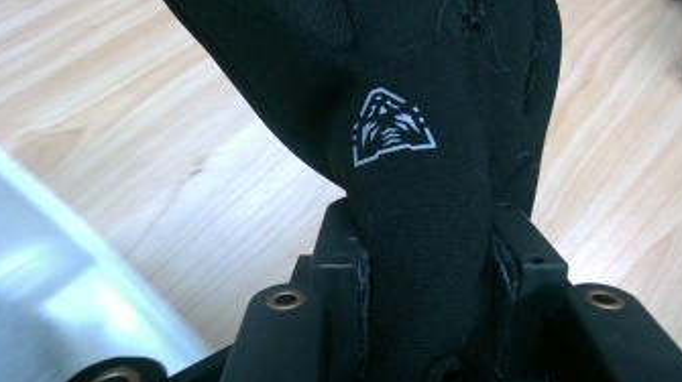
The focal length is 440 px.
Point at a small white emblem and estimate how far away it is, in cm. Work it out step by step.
Location: (391, 126)
Endpoints: (354, 130), (421, 115)
Size in the image = sqrt((421 - 354)^2 + (130 - 115)^2) = 69 px
Actual size ≈ 1.4 cm
Depth = focal length * actual size / size in the image = 440 * 1.4 / 69 = 8.9 cm
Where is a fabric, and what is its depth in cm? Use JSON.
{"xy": [416, 169], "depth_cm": 8.9}
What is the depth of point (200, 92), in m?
0.267
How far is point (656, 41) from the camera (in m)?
0.343
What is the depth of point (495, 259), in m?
0.091
